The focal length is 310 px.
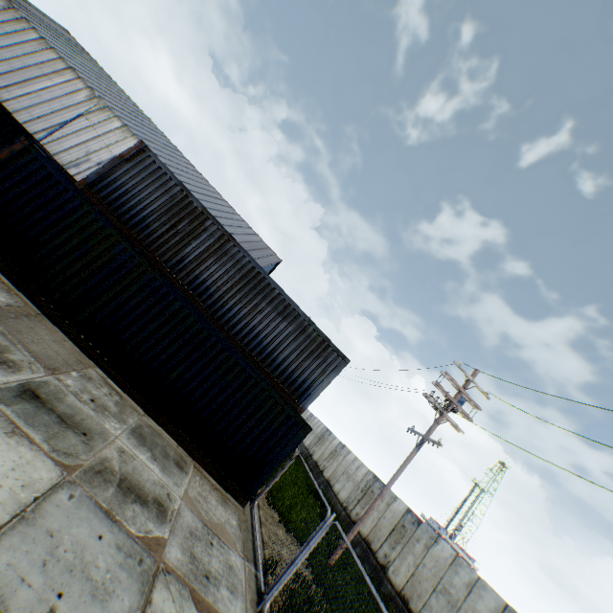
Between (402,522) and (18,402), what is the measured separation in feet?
56.5

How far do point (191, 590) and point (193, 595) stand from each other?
0.08m

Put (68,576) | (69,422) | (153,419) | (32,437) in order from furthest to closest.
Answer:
(153,419) → (69,422) → (32,437) → (68,576)

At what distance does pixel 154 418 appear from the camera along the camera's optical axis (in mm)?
8883

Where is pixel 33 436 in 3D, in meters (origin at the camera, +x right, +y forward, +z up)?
(-4.29, 4.80, -2.03)

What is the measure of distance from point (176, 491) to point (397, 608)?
475 inches

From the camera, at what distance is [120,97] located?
142ft

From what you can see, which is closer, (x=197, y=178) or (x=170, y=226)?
(x=170, y=226)

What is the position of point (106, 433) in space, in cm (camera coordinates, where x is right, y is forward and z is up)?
(-422, 647, -268)

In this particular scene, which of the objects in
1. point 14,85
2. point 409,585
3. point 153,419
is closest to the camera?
point 153,419

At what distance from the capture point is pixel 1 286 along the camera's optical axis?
7.79 metres

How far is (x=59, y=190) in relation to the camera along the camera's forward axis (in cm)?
899

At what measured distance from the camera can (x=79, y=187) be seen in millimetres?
11383

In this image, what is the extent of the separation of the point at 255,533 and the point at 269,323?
6.85m

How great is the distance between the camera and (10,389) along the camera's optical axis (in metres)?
5.20

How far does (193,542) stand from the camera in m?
5.96

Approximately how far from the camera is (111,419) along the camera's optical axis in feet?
23.2

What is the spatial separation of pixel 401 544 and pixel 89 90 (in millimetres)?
51962

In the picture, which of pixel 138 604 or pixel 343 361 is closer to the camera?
pixel 138 604

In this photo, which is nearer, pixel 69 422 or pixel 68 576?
pixel 68 576

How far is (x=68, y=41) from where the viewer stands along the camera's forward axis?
4278 centimetres

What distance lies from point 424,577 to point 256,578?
1016 cm

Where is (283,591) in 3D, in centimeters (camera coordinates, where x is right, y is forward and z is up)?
(-54, 738, -686)
